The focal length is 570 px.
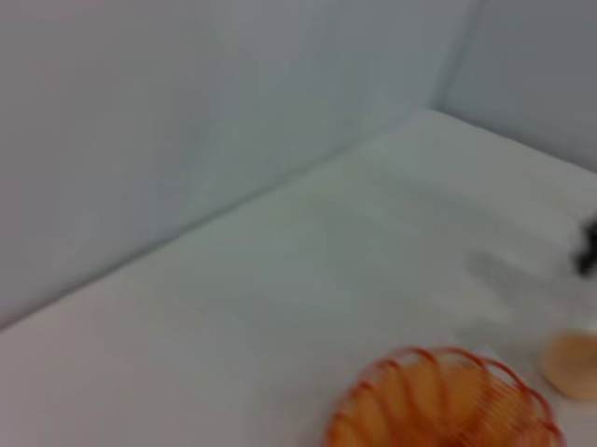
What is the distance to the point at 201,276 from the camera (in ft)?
1.634

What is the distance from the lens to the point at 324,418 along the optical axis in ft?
1.310

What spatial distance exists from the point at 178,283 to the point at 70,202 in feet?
0.380

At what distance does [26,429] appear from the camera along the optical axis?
1.155ft

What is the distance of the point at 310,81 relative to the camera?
0.601 m

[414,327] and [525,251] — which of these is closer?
[414,327]

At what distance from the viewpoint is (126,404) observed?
0.379 metres

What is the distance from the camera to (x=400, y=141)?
32.14 inches

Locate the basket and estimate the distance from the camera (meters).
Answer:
[443,401], 0.422 meters

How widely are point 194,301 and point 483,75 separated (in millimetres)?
642

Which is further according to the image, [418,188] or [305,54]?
[418,188]

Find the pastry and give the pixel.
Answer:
[571, 366]

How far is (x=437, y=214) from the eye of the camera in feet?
2.179

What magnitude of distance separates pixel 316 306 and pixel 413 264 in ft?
0.437

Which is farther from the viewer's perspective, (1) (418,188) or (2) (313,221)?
(1) (418,188)

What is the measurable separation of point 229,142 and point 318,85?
13.9cm

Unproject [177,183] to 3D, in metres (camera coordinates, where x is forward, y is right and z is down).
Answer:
(0.506, -0.102, -0.037)

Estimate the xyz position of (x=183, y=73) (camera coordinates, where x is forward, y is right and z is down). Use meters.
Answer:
(0.441, -0.084, -0.118)

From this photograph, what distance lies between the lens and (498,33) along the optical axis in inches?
33.82
